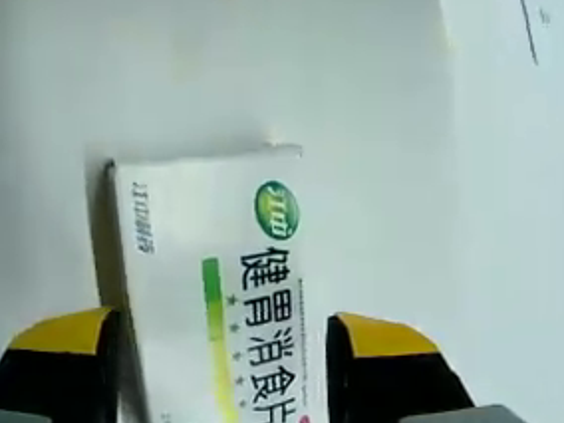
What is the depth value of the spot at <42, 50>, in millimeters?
about 113 mm
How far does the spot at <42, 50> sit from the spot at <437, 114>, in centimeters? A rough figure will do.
about 18 cm
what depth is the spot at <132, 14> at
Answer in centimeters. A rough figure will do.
about 13 cm
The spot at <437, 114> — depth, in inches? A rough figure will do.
about 8 in
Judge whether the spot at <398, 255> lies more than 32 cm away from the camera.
no
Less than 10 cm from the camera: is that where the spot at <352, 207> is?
no
